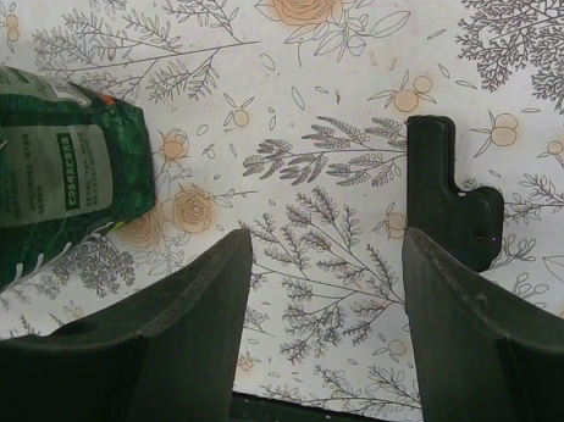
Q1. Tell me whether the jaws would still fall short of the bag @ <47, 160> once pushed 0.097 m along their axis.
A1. no

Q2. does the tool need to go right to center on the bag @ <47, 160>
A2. no

